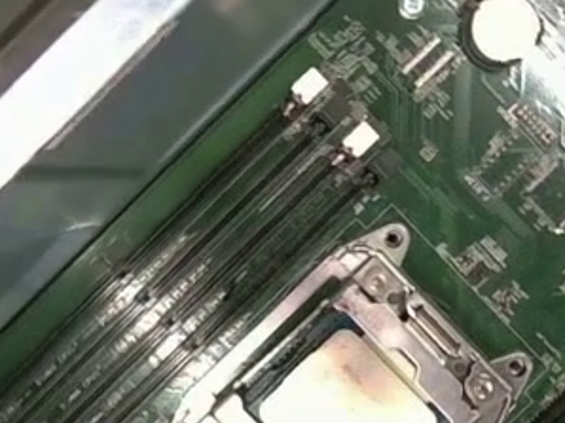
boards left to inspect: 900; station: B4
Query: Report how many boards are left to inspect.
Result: There are 900 boards left to inspect.
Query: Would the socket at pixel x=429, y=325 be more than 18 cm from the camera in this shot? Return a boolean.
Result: True
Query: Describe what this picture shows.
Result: It shows a close-up of a green computer motherboard with a processor in a metal-framed socket, a row of long dark memory slots with white latches, and a round silver battery near the top right.
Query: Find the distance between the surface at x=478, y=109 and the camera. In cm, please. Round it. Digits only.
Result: 23
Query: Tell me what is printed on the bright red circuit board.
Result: The circuit board is green, not red.
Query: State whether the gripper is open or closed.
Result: No gripper can be made out in this picture, so I can't tell whether it is open or closed.
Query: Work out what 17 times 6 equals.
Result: 17 times 6 equals 102.
